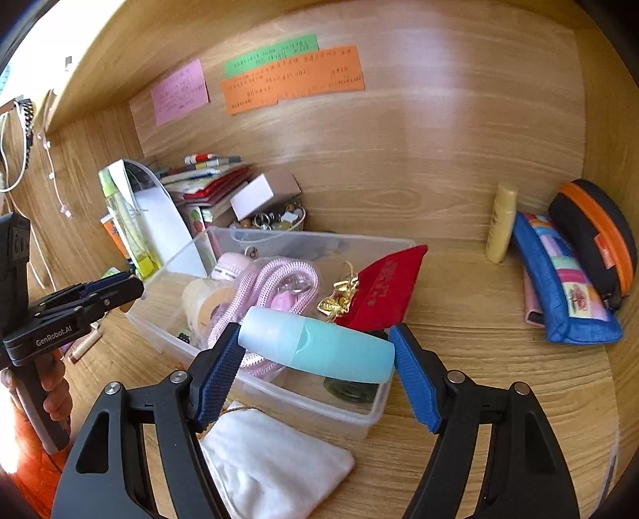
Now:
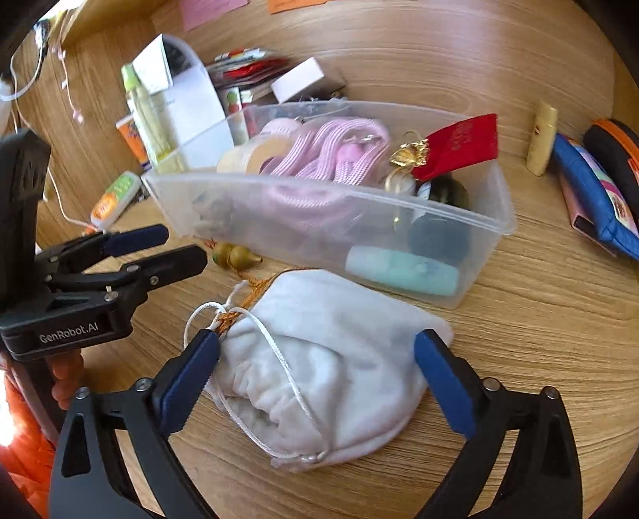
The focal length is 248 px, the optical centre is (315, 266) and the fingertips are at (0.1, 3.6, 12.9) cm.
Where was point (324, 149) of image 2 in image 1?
[259, 300]
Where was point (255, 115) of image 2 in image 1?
[216, 235]
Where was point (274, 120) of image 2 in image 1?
[227, 253]
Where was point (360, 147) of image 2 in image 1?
[291, 297]
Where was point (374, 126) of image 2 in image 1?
[305, 271]
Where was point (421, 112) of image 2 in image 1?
[358, 241]
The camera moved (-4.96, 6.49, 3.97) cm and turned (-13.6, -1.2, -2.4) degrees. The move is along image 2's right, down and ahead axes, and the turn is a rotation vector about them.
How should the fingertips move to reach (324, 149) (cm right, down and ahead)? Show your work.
Match in image 1: (259, 300)
Lens distortion: too large to triangulate
Depth by eye ≈ 17.0 cm
Right of the camera ≈ 0.6 cm
Down from the camera ≈ -8.7 cm
Offset = (right, down, depth) − fingertips = (0.6, -8.7, 17.0) − (0.1, 3.6, 12.9) = (0.5, -12.3, 4.1) cm
Between the fingers? no
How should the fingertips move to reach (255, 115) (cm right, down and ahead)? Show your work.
Match in image 1: (216, 235)
Lens distortion: too large to triangulate
Depth by eye ≈ 25.4 cm
Right of the camera ≈ -7.3 cm
Down from the camera ≈ -18.3 cm
Offset = (right, down, depth) − fingertips = (-7.3, -18.3, 25.4) − (0.1, 3.6, 12.9) = (-7.4, -21.9, 12.5) cm
Between the fingers? no
